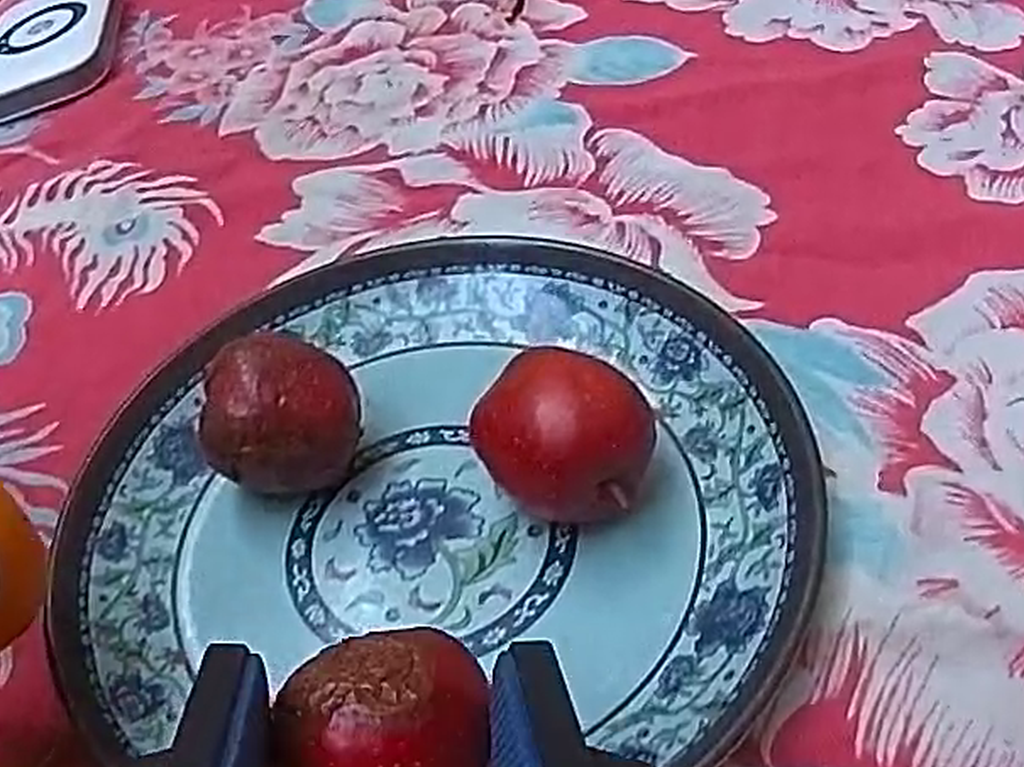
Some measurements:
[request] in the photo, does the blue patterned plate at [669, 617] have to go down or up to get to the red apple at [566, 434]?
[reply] Up.
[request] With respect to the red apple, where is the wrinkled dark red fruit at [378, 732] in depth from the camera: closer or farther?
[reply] Closer.
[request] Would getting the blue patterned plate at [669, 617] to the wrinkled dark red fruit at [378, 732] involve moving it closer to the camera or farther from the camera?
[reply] Closer.
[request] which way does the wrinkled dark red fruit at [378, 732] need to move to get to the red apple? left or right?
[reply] Right.
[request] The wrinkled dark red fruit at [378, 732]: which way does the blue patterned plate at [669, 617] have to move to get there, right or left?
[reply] Left.
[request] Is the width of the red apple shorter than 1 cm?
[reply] No.
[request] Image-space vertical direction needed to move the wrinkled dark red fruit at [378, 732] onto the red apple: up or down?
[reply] Up.
